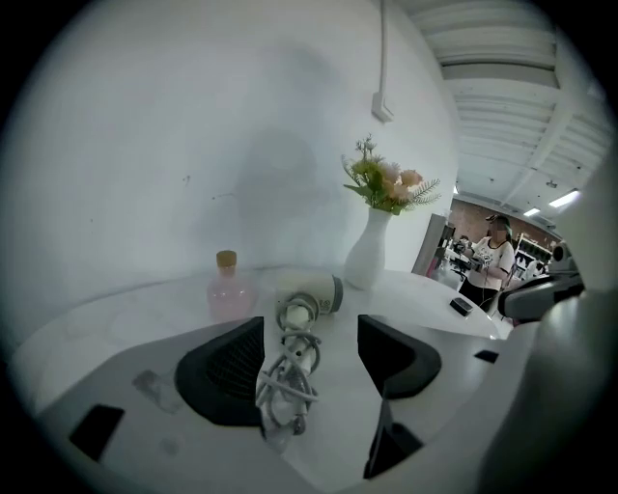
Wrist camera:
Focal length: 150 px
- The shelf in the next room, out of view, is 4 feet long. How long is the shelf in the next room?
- The shelf in the next room is 4 feet long.
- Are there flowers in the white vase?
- Yes, there are.
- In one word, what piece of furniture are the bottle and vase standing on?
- Table
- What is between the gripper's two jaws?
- A pale appliance's handle with a coiled grey cord
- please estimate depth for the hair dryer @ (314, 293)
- 23.1 centimeters
